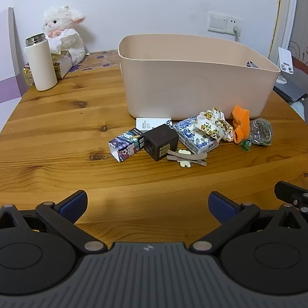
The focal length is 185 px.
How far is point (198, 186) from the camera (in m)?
0.231
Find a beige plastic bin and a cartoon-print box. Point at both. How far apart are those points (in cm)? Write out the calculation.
Beige plastic bin: at (187, 85), depth ≈ 25.8 cm
Cartoon-print box: at (126, 144), depth ≈ 25.1 cm
Offset across the image ≈ 12.5 cm
Depth offset = 25.8 - 25.1 = 0.7 cm
Distance = √(offset across the image² + depth offset²) = √(12.5² + 0.7²) = 12.5 cm
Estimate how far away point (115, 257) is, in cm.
5.3
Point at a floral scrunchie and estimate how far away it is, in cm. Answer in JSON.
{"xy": [215, 125], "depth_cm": 26.2}
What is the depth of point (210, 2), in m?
0.544
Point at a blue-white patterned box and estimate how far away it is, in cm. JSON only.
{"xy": [197, 140], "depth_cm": 25.8}
